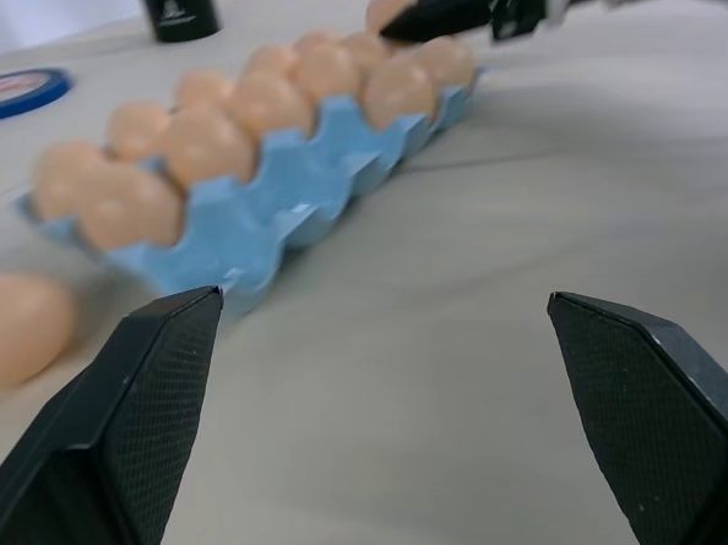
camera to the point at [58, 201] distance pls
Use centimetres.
19.5cm

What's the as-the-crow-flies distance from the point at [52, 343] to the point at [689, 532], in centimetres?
18.7cm

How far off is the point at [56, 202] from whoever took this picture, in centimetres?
19.5cm

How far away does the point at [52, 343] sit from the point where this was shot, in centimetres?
16.9cm

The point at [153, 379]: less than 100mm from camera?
yes

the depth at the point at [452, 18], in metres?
0.286m

